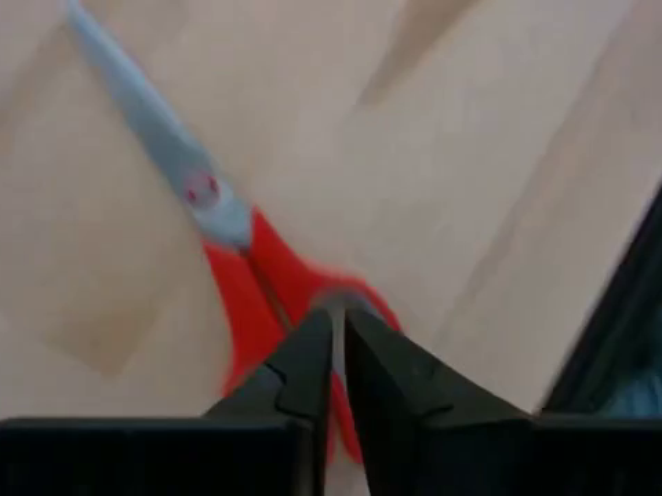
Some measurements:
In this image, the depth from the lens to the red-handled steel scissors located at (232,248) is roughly 16 cm.
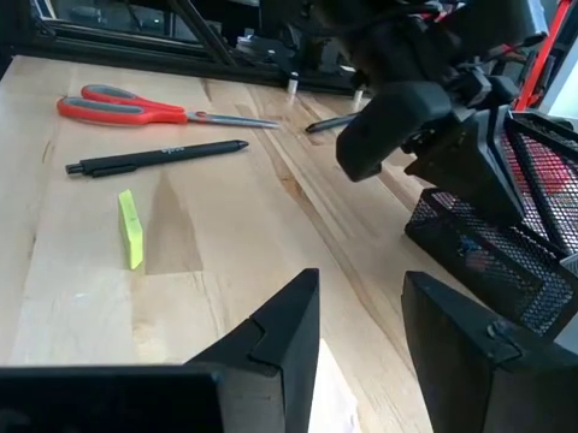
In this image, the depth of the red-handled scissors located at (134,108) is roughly 36 cm.
